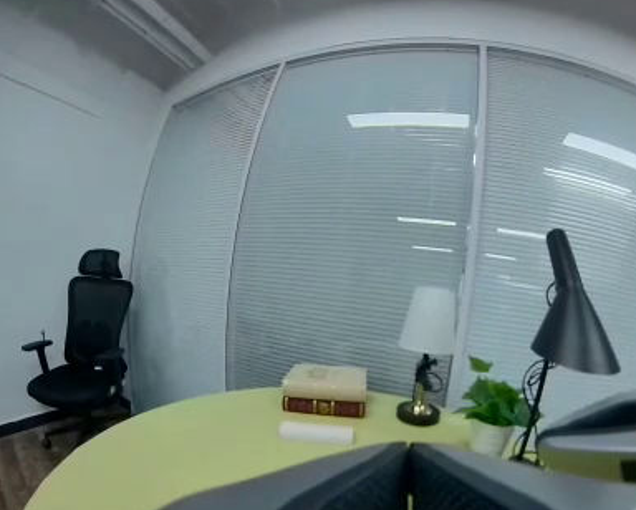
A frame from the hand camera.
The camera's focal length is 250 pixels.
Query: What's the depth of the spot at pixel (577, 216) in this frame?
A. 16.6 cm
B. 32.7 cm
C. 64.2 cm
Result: C
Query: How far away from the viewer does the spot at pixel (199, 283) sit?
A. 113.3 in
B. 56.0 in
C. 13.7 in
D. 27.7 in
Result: B
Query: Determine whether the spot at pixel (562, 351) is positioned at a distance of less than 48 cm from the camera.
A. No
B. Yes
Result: B
